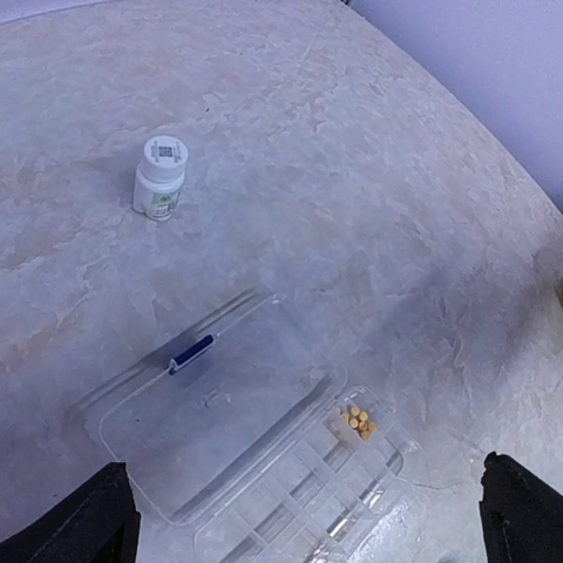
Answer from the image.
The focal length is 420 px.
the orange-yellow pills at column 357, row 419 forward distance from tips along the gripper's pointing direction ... 11.3 centimeters
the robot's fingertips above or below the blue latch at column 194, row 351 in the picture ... Below
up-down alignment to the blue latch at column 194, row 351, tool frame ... Down 3.2 centimeters
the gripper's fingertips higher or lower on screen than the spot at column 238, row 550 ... Higher
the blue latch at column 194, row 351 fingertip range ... 12.0 centimeters
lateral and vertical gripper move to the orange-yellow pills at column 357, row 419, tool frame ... Right 3.2 centimeters, down 8.9 centimeters
